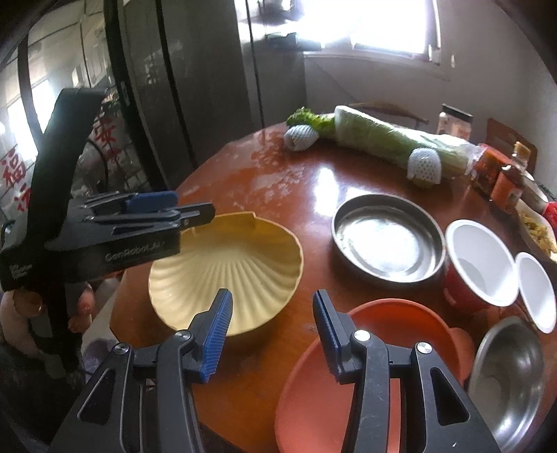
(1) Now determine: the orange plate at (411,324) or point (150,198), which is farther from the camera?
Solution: point (150,198)
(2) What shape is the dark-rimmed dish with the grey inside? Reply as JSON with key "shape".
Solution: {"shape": "round"}
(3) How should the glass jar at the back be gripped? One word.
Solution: Gently
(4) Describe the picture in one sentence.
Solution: A black gripper points at a brown table crowded with dishes, bowls, jars and a wrapped green vegetable, while a hand holds another black device at the left.
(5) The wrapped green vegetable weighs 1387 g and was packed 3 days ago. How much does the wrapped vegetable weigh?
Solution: 1387 g
